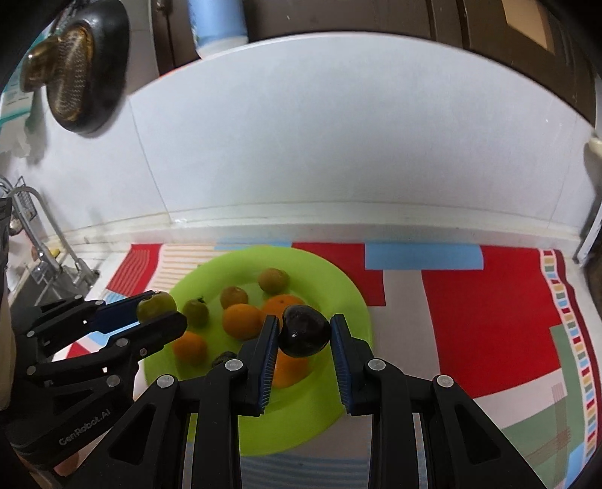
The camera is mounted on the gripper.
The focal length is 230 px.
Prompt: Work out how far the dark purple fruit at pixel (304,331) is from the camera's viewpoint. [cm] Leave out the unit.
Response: 11.0

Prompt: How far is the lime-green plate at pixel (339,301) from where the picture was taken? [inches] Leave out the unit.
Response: 8.2

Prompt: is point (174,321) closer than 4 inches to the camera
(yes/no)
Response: No.

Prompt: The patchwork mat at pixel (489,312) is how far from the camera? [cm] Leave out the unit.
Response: 18.5

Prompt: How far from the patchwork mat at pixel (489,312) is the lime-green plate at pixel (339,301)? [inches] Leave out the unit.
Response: 6.7

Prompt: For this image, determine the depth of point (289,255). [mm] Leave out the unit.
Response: 257

